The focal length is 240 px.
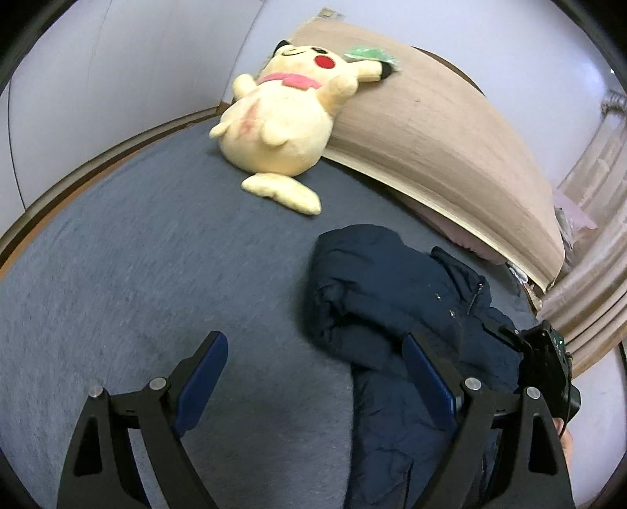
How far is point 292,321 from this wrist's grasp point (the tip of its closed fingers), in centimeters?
11.0

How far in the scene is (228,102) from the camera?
1381mm

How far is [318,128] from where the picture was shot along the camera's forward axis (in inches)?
12.43

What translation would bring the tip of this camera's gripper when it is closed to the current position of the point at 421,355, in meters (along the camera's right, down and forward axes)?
(0.047, 0.003, -0.040)

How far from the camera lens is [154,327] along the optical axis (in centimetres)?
16.7

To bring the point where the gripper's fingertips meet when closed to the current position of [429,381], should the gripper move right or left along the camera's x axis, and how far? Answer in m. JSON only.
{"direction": "right", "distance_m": 0.046}

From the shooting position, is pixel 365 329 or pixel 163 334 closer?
pixel 163 334

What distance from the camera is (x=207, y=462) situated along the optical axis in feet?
0.399

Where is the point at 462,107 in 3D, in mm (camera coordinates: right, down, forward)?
(388, -419, 430)

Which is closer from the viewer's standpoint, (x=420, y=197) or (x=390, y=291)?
(x=390, y=291)

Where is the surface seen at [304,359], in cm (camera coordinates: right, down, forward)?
(-0.8, 8.6, 21.6)

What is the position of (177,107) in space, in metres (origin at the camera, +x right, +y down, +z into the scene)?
(-0.787, -0.934, 0.996)

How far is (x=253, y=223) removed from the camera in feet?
0.972

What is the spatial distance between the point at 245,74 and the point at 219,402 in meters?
0.520

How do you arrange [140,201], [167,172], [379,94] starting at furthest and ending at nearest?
1. [379,94]
2. [167,172]
3. [140,201]

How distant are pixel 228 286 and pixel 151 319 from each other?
3.29 inches

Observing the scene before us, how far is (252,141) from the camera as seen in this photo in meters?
0.301

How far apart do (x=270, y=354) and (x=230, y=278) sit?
87 millimetres

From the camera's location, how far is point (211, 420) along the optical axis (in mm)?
145

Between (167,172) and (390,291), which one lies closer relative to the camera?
(390,291)

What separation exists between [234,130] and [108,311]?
0.300m

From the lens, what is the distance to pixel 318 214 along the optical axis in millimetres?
373

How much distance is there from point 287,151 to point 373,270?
20.3 centimetres

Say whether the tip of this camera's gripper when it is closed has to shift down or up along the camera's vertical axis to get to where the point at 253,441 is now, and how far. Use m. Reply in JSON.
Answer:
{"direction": "down", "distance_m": 0.101}

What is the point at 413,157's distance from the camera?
0.458 metres

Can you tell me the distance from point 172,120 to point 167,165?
1199 mm

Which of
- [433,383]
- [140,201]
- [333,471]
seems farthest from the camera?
[140,201]
